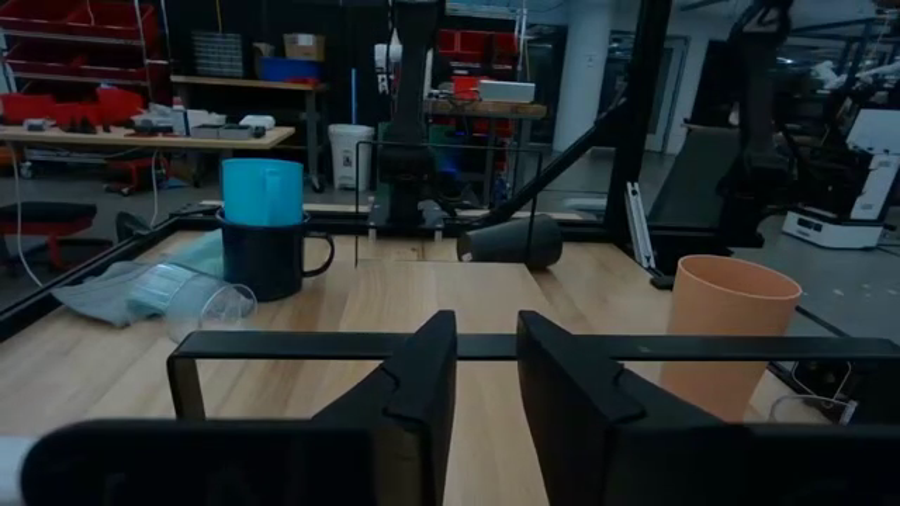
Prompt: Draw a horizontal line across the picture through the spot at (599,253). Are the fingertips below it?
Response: Yes.

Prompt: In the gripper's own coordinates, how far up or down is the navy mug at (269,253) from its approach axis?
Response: 109 millimeters down.

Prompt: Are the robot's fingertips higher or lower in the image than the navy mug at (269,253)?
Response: Lower.

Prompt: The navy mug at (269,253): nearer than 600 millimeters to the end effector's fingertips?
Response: Yes.

